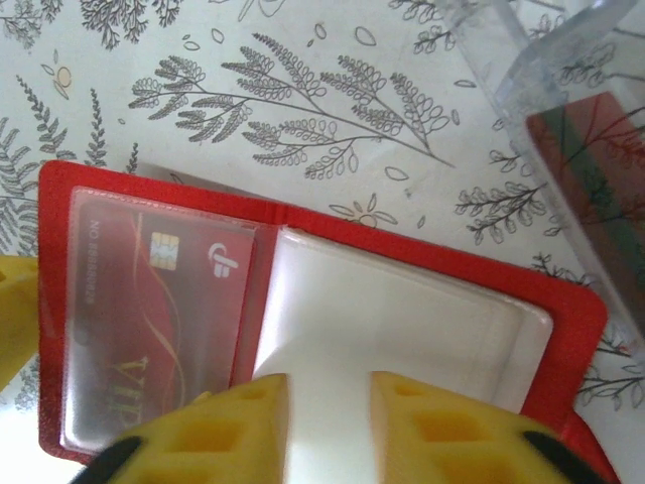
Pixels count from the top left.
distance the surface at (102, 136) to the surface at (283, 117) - 7.7 cm
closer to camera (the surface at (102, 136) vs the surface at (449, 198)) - The surface at (449, 198)
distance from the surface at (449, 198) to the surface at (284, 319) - 5.8 cm
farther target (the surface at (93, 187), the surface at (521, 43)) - The surface at (93, 187)
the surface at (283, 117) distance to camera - 11.6 cm
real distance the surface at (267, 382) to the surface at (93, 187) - 8.2 cm
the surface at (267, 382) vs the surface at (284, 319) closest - The surface at (267, 382)
